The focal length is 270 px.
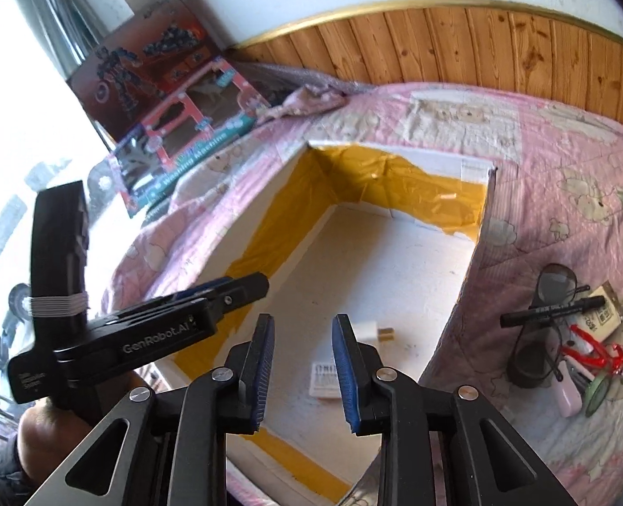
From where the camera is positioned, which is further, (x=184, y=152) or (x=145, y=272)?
(x=184, y=152)

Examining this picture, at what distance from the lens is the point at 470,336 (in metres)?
0.23

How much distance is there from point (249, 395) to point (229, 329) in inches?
10.39

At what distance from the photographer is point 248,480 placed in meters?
0.12

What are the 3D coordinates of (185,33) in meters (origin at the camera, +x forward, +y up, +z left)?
(0.566, 0.668, 0.374)

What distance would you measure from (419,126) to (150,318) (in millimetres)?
523

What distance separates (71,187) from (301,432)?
283mm

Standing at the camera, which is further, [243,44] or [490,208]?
[243,44]

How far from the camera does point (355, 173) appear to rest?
1.060 ft

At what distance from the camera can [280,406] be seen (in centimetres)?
26.4

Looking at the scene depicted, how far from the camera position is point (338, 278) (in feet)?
1.10

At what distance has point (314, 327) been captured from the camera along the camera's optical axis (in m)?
0.31

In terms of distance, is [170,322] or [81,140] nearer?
[170,322]

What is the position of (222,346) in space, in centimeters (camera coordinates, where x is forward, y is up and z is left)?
(31.2, -11.5, 10.9)

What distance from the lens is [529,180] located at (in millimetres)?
301

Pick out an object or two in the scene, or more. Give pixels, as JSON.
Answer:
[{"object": "black marker pen", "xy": [552, 311]}]

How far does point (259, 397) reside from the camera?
0.241 feet

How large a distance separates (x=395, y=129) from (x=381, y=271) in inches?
12.32
